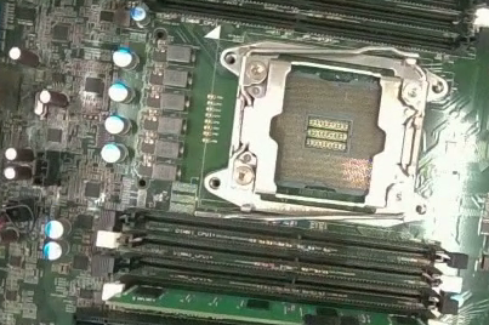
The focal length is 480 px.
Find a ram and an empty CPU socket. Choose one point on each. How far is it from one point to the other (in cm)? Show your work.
Ram: at (278, 301), depth ≈ 21.5 cm
Empty CPU socket: at (327, 137), depth ≈ 21.4 cm
Difference across the image ≈ 7.7 cm
Depth difference = 21.5 - 21.4 = 0.1 cm
Distance = √(difference across the image² + depth difference²) = √(7.7² + 0.1²) = 7.7 cm
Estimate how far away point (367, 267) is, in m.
0.22
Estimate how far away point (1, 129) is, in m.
0.21
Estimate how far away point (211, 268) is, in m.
0.21
